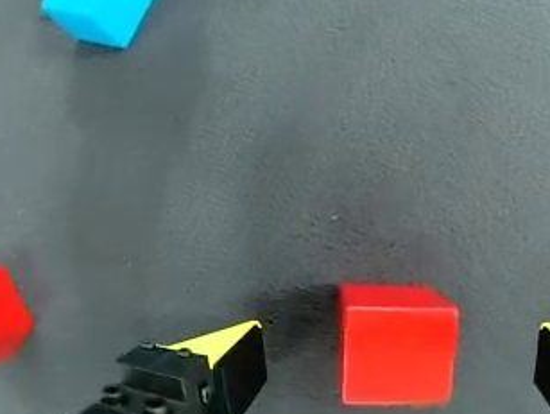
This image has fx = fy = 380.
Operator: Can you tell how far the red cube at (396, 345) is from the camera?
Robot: 8.9 centimetres
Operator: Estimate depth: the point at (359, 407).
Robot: 11.9 centimetres
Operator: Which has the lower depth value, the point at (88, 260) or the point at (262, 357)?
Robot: The point at (262, 357)
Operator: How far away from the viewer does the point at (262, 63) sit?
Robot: 12.5 centimetres
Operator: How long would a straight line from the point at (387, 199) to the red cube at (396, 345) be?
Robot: 5.0 centimetres
